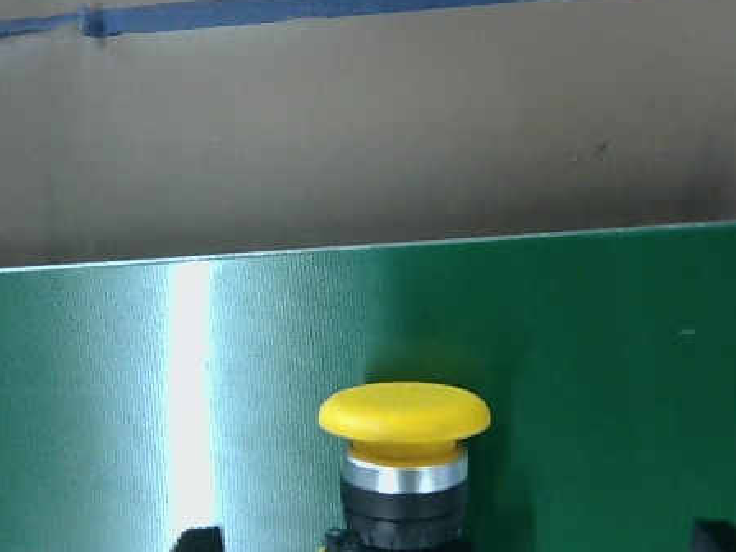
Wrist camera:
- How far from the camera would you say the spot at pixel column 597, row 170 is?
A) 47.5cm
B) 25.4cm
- B
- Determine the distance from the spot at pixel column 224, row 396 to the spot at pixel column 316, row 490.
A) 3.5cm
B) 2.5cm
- A
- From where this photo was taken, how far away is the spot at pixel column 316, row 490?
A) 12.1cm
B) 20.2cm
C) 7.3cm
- B
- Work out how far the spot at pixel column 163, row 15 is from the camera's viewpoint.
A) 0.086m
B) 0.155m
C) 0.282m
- C
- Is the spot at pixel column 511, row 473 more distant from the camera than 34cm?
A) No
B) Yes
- A
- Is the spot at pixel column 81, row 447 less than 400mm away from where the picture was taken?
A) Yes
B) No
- A
